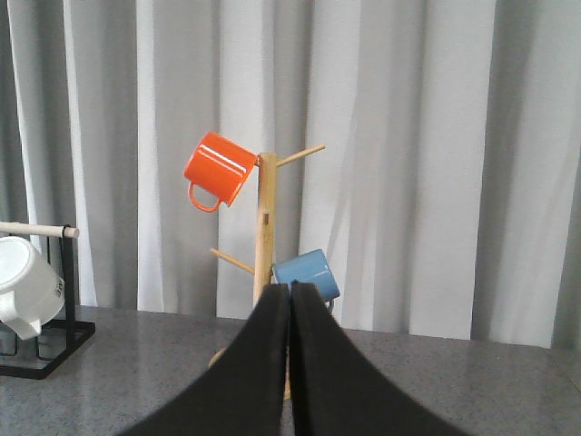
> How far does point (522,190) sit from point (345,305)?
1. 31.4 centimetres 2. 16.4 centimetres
1.
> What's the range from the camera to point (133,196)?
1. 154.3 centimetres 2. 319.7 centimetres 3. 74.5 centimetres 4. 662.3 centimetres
3.
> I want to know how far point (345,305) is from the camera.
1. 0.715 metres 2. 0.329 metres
1.
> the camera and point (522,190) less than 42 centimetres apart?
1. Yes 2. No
2.
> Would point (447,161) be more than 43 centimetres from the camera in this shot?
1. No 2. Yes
2.
